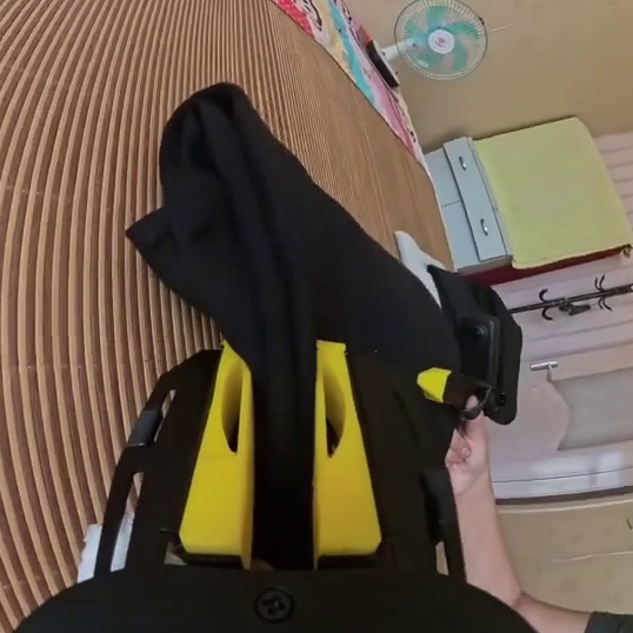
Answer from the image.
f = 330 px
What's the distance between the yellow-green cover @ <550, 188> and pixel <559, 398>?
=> 1531 mm
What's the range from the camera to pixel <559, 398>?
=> 2144 mm
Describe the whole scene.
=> The view is turned sideways and shows a room with a brown ribbed surface, a small fan, a cabinet with drawers and a pale door. In front, a black gripper with yellow jaws holds a dark piece of fabric. A person's arm reaches in from the right, with the hand on a second black device.
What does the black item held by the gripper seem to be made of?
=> It seems to be made of soft fabric.
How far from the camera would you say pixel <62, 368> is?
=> 144 mm
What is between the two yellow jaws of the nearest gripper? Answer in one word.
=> Cloth
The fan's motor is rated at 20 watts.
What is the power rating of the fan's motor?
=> 20 watts
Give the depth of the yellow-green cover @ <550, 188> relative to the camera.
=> 1924 mm
